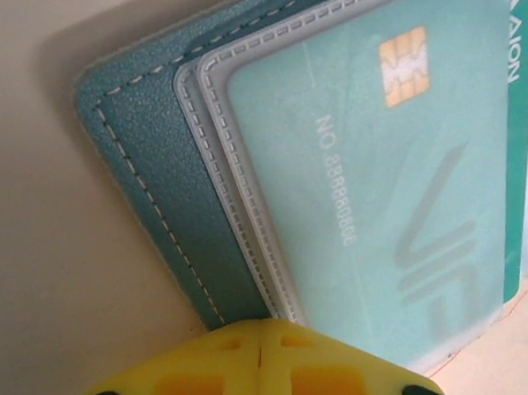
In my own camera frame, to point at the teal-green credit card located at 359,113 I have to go up.
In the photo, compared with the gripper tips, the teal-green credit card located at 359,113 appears higher.
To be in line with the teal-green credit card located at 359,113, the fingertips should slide 0.6 inches right.
